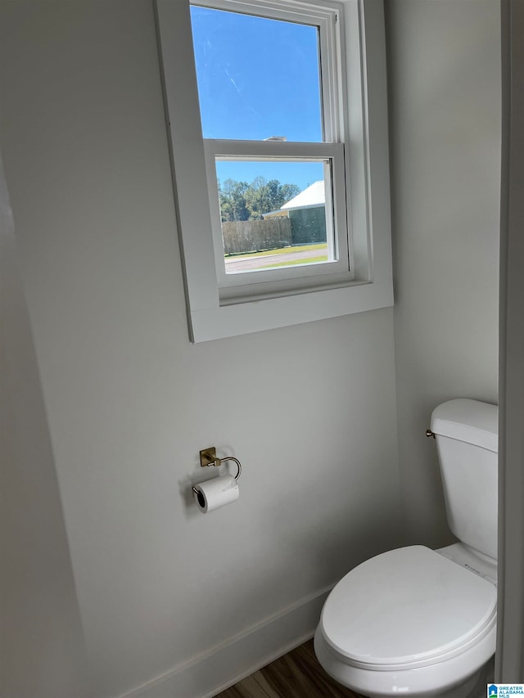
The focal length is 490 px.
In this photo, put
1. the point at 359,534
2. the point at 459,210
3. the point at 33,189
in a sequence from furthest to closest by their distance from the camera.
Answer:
the point at 359,534, the point at 459,210, the point at 33,189

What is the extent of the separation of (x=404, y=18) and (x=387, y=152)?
390 mm

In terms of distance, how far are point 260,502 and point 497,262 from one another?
40.1 inches

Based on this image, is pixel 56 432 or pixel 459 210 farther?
pixel 459 210

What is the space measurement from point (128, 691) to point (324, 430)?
97cm

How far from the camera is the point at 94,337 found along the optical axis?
1.24 metres

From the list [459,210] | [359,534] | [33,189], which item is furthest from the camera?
[359,534]

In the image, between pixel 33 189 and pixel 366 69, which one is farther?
pixel 366 69

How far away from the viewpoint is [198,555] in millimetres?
1474

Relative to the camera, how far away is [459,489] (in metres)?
1.46

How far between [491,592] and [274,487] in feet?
2.19

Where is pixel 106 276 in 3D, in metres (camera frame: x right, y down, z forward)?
(-0.39, -0.18, 1.24)

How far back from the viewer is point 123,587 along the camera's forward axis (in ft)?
4.46

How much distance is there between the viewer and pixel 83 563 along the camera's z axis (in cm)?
129

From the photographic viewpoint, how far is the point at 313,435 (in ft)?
5.45

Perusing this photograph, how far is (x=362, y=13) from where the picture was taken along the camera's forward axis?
1.49m

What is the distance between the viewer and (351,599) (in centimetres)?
127

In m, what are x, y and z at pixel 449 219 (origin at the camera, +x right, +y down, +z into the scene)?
(0.58, -0.40, 1.51)

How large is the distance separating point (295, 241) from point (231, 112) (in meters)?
0.44

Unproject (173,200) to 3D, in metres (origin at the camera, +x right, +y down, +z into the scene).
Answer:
(-0.24, -0.39, 1.30)

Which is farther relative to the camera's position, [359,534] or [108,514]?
[359,534]

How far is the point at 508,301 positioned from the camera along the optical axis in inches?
12.6

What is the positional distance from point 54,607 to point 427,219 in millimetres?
1475
